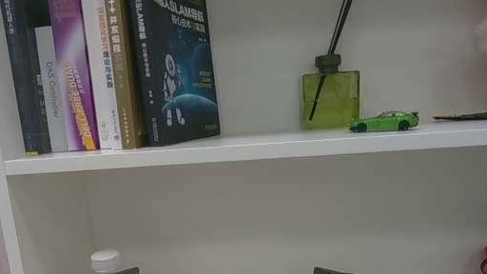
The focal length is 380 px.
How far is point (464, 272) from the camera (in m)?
0.689
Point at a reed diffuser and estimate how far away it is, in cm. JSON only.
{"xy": [332, 92], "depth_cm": 60.5}
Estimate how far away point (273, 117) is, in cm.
65.6
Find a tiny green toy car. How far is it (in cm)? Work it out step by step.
Position in the image: (393, 121)
Endpoints: (354, 123), (418, 120)
Span in the image = sqrt((418 - 354)**2 + (123 - 120)**2) = 64 px
Actual span ~ 7.6 cm
Depth = focal length * actual span / span in the image = 380 * 7.6 / 64 = 45.1 cm
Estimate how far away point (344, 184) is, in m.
0.671
